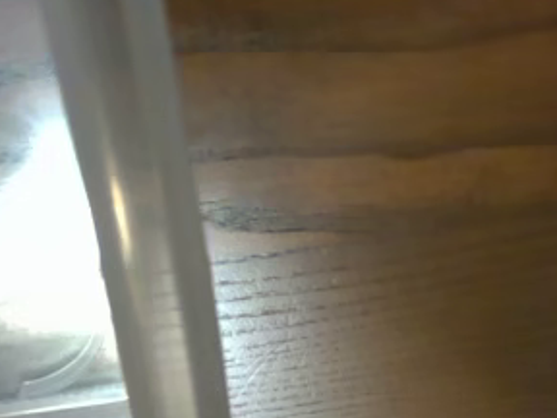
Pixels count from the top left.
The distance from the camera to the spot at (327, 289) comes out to 17.0 cm.
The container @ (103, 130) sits 13.7 cm from the camera.
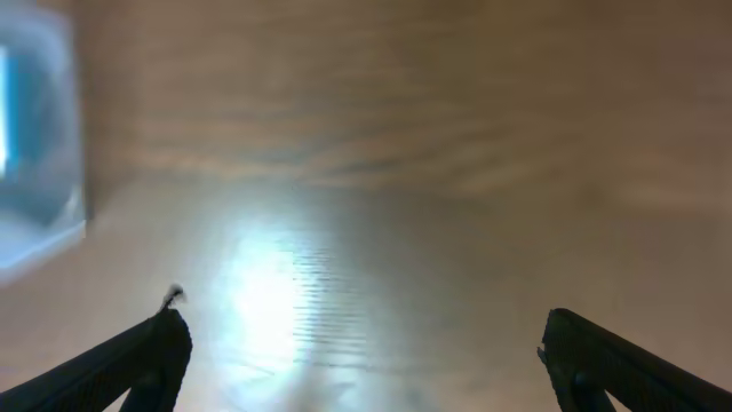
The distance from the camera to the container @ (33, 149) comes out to 27.4 cm.
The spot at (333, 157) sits 28.0 cm from the camera.
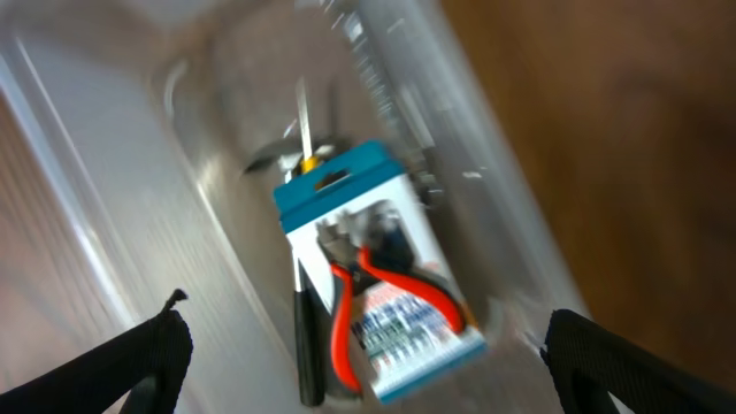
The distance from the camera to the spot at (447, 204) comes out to 25.7 cm.
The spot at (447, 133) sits 25.4 cm from the camera.
